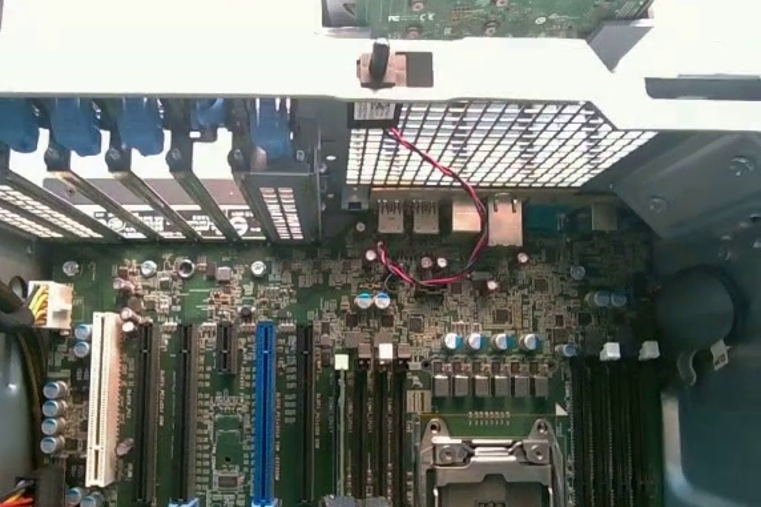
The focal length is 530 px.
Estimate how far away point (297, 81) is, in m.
0.13
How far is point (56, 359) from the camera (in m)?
0.27
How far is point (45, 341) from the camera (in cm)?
27.2
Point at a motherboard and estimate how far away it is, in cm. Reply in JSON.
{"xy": [250, 387], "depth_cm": 27.5}
